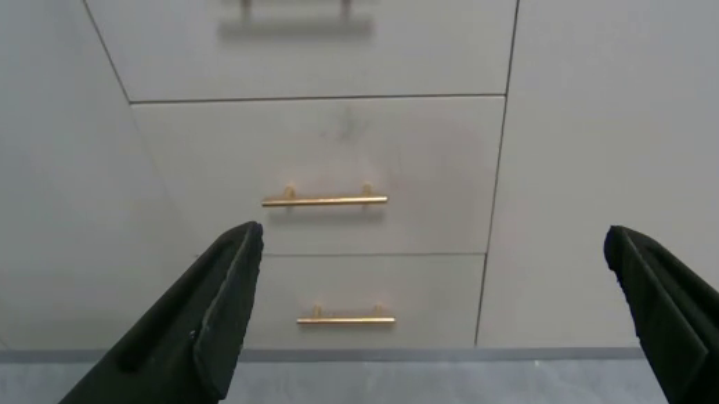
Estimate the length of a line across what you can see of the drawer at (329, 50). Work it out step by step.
Real span ~ 39.4 cm
Edge pixels: (108, 50), (509, 50)
Apparent span = 509 - 108 = 401 px
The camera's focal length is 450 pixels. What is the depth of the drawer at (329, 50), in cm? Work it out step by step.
Distance from the camera = focal length * real span / apparent span = 450 * 39.4 / 401 = 44.2 cm
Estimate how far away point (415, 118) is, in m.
0.488
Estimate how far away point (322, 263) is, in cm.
64.3
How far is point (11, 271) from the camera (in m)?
0.681
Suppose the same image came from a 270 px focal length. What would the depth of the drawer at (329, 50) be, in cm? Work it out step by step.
Distance from the camera = focal length * real span / apparent span = 270 * 39.4 / 401 = 26.5 cm
